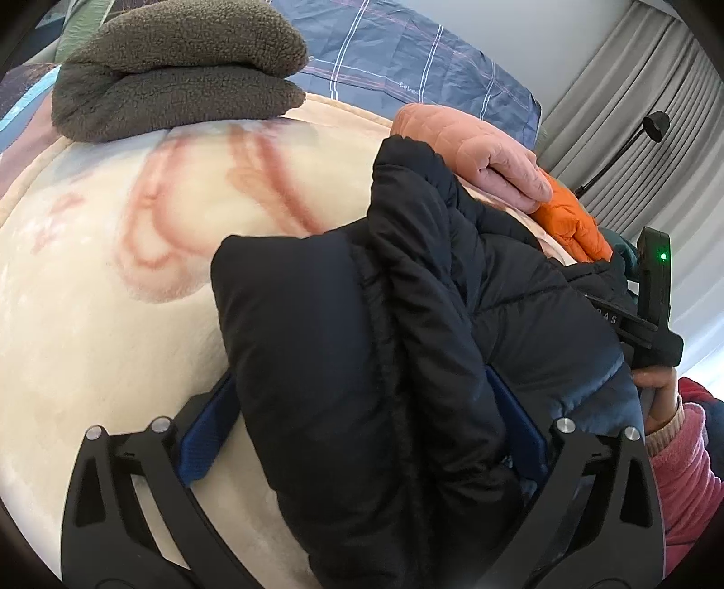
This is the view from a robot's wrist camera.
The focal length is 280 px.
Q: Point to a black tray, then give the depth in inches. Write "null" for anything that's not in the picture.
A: null
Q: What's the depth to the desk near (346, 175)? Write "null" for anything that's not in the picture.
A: null
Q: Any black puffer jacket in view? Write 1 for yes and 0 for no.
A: 1
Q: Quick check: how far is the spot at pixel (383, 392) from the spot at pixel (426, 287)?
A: about 1.4 inches
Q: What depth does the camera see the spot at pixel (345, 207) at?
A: about 7.2 inches
